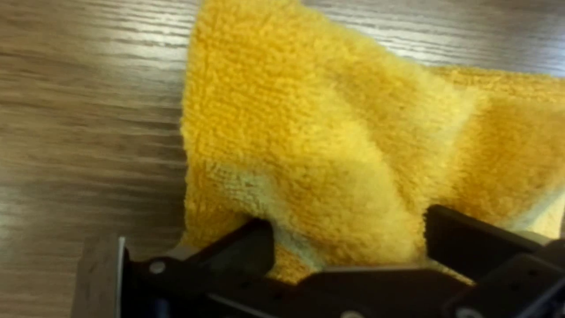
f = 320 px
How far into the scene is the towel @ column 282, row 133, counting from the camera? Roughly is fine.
approx. 12 cm
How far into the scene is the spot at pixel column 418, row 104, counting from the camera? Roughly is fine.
approx. 12 cm
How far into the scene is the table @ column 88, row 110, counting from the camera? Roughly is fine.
approx. 12 cm
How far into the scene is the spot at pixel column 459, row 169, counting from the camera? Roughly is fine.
approx. 13 cm
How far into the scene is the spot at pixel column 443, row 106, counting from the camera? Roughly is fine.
approx. 12 cm
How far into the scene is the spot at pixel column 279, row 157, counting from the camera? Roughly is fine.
approx. 12 cm
